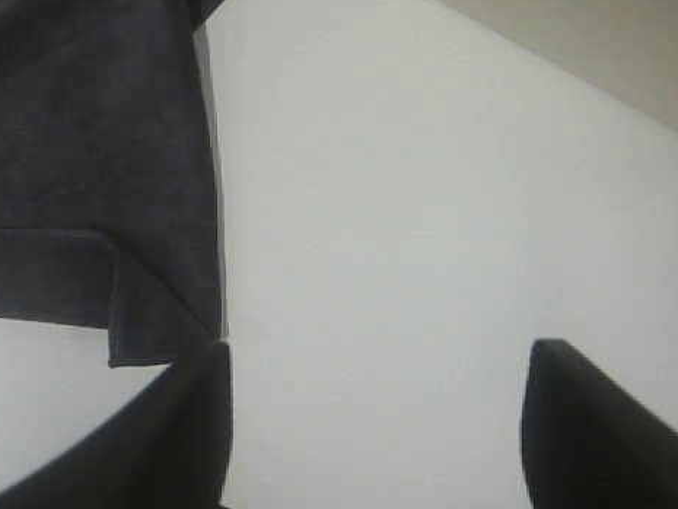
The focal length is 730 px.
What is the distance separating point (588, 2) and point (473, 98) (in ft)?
0.37

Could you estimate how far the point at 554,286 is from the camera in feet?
1.32

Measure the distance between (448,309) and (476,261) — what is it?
3.1 centimetres

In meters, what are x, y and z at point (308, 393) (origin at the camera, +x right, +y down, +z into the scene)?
(-0.017, 0.077, 0.418)

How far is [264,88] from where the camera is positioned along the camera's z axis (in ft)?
1.40

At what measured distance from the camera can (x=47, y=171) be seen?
43.8cm

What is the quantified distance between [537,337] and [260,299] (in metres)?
0.16

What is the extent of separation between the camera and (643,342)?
397 millimetres

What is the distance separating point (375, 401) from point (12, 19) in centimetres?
30.7

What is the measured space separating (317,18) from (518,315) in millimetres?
208

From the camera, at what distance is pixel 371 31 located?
421 mm

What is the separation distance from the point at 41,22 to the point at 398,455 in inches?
12.84

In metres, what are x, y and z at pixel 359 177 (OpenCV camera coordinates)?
(0.012, -0.045, 0.419)

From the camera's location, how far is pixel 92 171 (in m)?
0.43

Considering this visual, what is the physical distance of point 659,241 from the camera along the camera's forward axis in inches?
15.67

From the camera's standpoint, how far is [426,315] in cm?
41.2

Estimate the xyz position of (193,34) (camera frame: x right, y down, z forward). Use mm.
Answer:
(-87, -131, 434)

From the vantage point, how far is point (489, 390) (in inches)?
15.99
